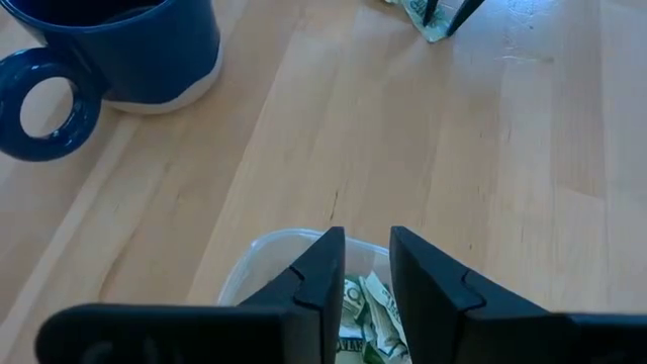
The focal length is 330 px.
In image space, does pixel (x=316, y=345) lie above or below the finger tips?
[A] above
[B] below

B

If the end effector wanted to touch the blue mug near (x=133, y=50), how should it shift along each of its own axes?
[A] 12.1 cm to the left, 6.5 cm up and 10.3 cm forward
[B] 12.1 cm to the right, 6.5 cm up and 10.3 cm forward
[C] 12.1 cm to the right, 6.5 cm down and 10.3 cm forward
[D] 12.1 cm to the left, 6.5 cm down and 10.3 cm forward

A

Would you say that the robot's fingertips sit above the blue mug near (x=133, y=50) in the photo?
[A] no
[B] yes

A

